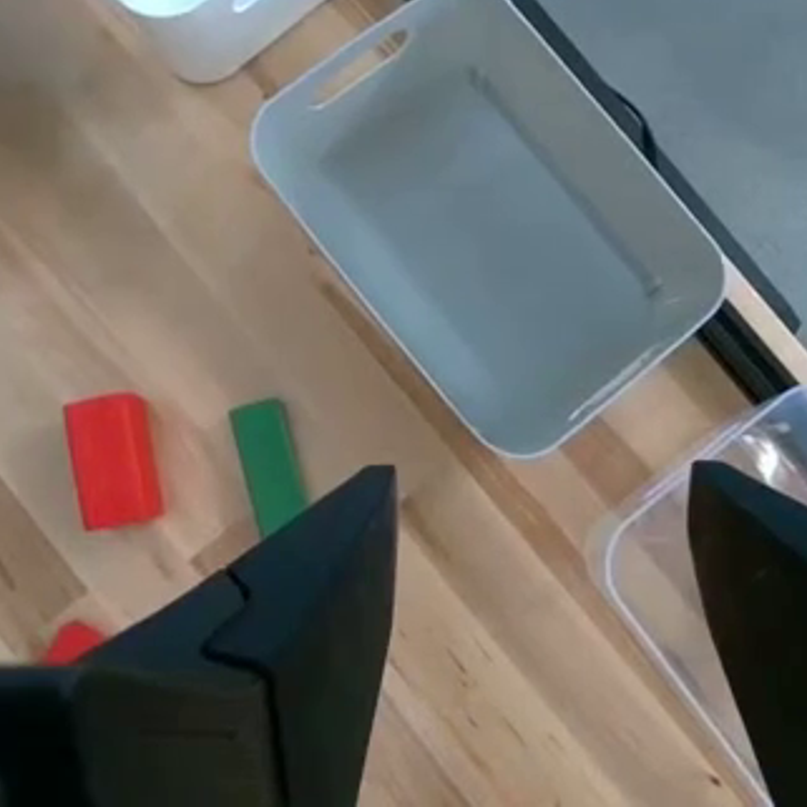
<question>If the orange-red block near (x=104, y=421) were pushed straight away from the green block near (x=272, y=476), which way would it move from the camera's view, left or right?</question>
<answer>Left.</answer>
<question>Which side edge of the image is the green block near (x=272, y=476) not nearer to than the orange-red block near (x=104, y=421), left or right?</question>
<answer>Left.</answer>
